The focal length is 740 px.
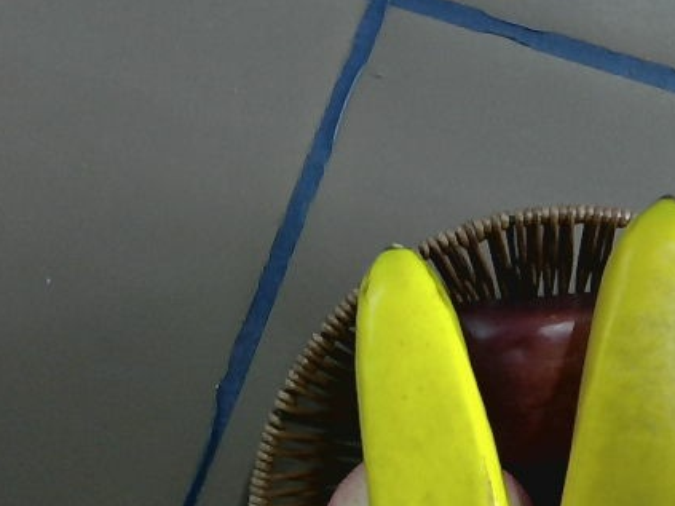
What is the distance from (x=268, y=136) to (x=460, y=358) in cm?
15.8

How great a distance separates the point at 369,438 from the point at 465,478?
0.097 ft

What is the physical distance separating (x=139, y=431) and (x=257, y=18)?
0.625 ft

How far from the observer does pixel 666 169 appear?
0.30 m

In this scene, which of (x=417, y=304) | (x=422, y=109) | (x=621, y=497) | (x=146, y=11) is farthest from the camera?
(x=146, y=11)

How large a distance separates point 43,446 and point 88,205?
0.11m

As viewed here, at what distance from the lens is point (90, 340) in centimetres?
33.2

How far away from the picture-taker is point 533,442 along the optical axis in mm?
241

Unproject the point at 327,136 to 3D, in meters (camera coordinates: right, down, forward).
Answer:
(-0.004, -0.051, 0.326)

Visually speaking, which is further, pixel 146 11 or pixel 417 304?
pixel 146 11

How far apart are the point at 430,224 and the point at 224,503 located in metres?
0.15

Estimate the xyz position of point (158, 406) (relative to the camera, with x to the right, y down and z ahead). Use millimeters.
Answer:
(-77, 66, 324)

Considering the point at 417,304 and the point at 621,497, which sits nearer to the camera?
the point at 621,497

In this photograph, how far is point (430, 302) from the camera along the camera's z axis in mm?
222

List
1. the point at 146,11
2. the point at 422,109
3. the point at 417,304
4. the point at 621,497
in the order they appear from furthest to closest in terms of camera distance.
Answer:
the point at 146,11
the point at 422,109
the point at 417,304
the point at 621,497

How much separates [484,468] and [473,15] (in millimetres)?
207

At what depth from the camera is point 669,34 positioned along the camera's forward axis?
1.017ft

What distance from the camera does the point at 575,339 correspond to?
241 mm

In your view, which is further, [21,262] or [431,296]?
[21,262]

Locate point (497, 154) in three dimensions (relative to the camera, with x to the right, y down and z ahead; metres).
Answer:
(0.069, -0.043, 0.315)

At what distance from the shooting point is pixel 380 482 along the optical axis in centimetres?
20.3

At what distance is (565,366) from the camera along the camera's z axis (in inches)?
9.43

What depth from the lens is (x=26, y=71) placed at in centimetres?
35.0
